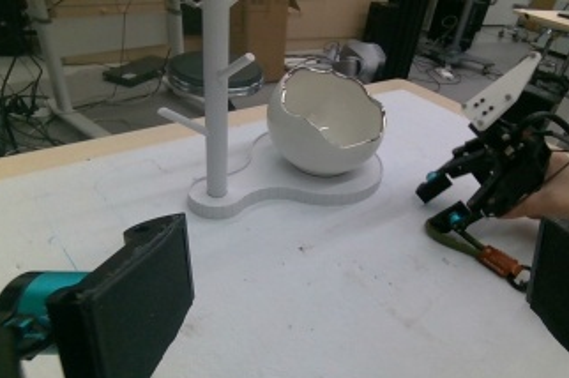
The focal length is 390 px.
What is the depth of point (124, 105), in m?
1.922
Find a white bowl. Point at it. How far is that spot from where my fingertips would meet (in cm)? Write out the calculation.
Where the fingertips would meet: at (354, 237), depth ≈ 11.4 cm
White bowl: at (326, 115), depth ≈ 47.8 cm
Forward = object depth - fingertip depth = 47.8 - 11.4 = 36.4 cm
Right of the fingertips ≈ -0.5 cm
Down from the fingertips ≈ -12.8 cm
Total distance = sqrt(forward^2 + right^2 + down^2) = sqrt(36.4^2 + (-0.5)^2 + (-12.8)^2) = 38.6 cm
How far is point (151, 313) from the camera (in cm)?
7.0
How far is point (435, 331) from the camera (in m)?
0.316
